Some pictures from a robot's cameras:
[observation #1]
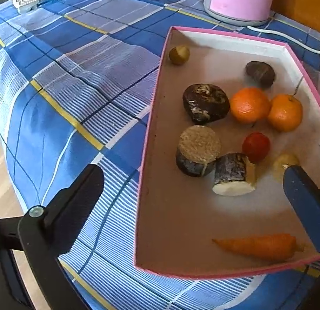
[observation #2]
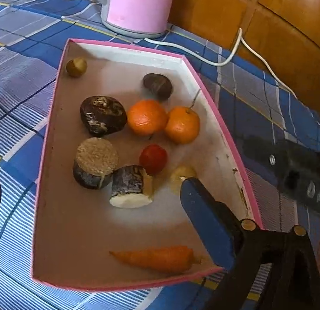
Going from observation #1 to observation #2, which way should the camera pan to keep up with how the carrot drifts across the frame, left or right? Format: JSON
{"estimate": "left"}
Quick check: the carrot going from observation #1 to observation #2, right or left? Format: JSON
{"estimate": "left"}
